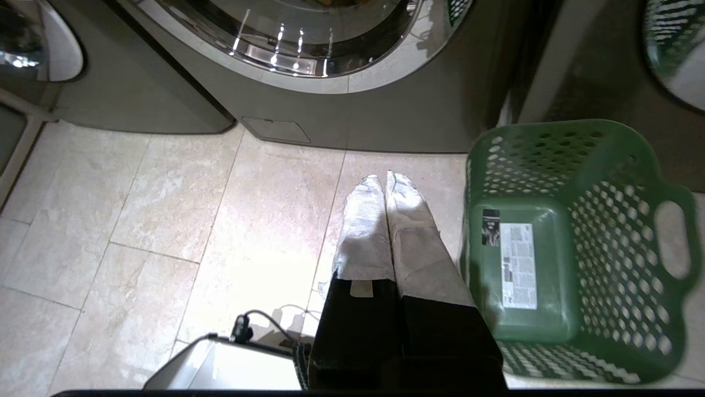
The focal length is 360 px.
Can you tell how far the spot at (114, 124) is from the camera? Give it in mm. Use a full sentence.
In camera coordinates, the spot at (114, 124) has a depth of 1150 millimeters.
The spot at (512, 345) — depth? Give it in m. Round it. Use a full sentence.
The distance from the camera to the spot at (512, 345) is 0.72 meters.
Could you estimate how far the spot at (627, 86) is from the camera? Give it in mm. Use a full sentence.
Looking through the camera, the spot at (627, 86) is about 530 millimeters away.
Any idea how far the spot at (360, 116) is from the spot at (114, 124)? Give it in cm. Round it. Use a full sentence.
The estimated distance from the spot at (114, 124) to the spot at (360, 116) is 87 centimeters.
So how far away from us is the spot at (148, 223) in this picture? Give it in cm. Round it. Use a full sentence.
The spot at (148, 223) appears at a camera distance of 108 centimeters.
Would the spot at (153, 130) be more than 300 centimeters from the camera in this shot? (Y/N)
N
